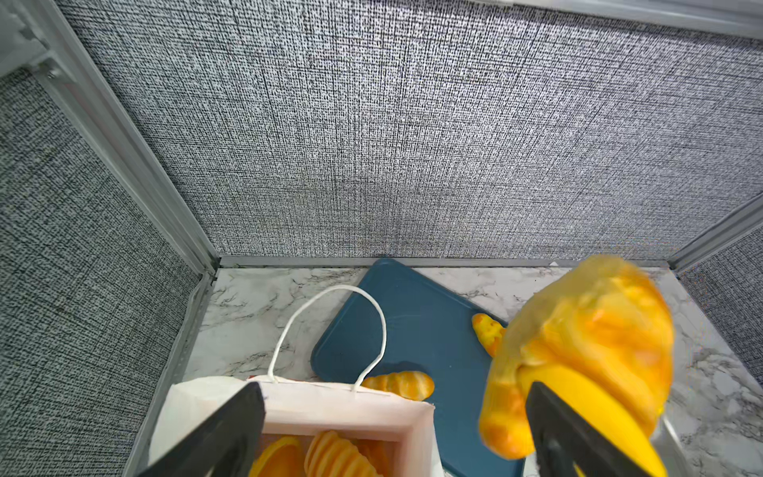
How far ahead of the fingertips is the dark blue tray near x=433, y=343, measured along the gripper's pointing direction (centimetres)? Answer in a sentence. Only counting the approach direction, the dark blue tray near x=433, y=343 is forward of the fingertip plane by 30.2 centimetres.
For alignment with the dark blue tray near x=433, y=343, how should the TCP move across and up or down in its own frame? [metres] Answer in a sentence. In the gripper's own frame, pointing the fingers straight at the dark blue tray near x=433, y=343 calls for a shift of 0.086 metres to the right and 0.298 metres down.
